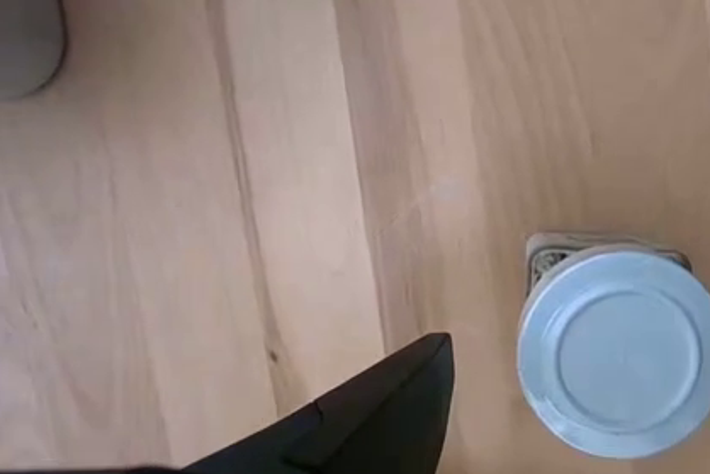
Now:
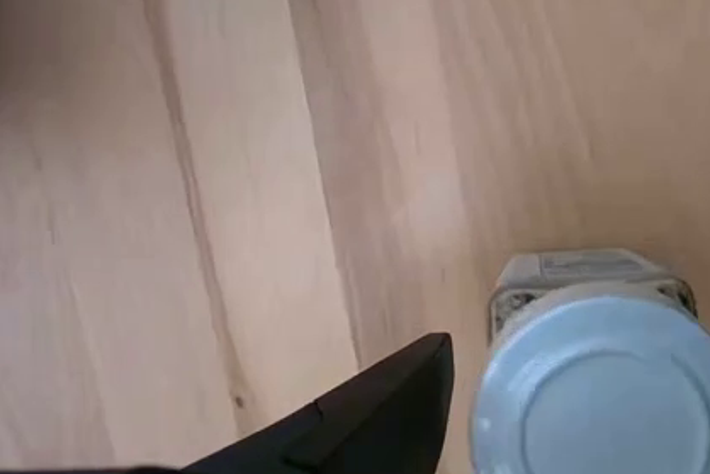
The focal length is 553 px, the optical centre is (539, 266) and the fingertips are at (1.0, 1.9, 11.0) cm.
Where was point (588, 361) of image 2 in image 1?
[608, 299]
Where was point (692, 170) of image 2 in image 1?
[680, 166]
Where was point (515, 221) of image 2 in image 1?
[525, 206]
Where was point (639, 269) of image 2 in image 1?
[643, 244]
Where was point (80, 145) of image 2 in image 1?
[141, 118]
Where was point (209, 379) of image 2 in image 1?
[247, 335]
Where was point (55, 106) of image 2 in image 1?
[120, 83]
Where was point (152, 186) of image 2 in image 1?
[205, 160]
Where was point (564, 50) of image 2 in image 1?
[573, 58]
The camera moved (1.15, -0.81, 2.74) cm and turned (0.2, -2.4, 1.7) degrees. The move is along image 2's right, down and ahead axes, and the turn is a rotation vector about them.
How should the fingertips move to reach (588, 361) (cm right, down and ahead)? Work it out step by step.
In image 1: (608, 299)
Lens distortion: small
Corrected for the turn = (608, 299) rotated by (-0.2, 2.4, -1.7) degrees = (633, 299)
Parallax in y = 299 − 361 = -62 px
Pixels from centre = 299 − 266 = 33 px
Depth = (focal length × move down − pixels from centre × move ahead) ÷ parallax = (553 × (-0.81) − 33 × 2.74) ÷ (-62) = (-447.93 − 90.42) ÷ (-62) = -538.35 ÷ (-62) = 8.7 cm
Right of the camera = (x − centre x) × depth ÷ focal length = (588 − 539) × 8.7 ÷ 553 = 0.8 cm
Down from the camera = (y − centre y) × depth ÷ focal length = (361 − 266) × 8.7 ÷ 553 = 1.5 cm
Offset = (right, down, depth) − fingertips = (0.8, 1.5, 8.7) − (1.0, 1.9, 11.0) = (-0.2, -0.4, -2.3) cm
Between the fingers? maybe
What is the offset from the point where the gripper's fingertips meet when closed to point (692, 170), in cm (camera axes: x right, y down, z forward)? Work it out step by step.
In image 1: (680, 166)
Lens distortion: small
Corrected for the turn = (680, 166) rotated by (-0.2, 2.4, -1.7) degrees = (702, 162)
Parallax in x = 702 − 692 = 10 px
Pixels from centre = 702 − 539 = 163 px
Depth = (focal length × move right − pixels from centre × move ahead) ÷ parallax = (553 × 1.15 − 163 × 2.74) ÷ 10 = (635.95 − 446.62) ÷ 10 = 189.33 ÷ 10 = 18.9 cm
Right of the camera = (x − centre x) × depth ÷ focal length = (692 − 539) × 18.9 ÷ 553 = 5.2 cm
Down from the camera = (y − centre y) × depth ÷ focal length = (170 − 266) × 18.9 ÷ 553 = -3.3 cm
Offset = (right, down, depth) − fingertips = (5.2, -3.3, 18.9) − (1.0, 1.9, 11.0) = (4.2, -5.2, 7.9) cm
Between the fingers? no
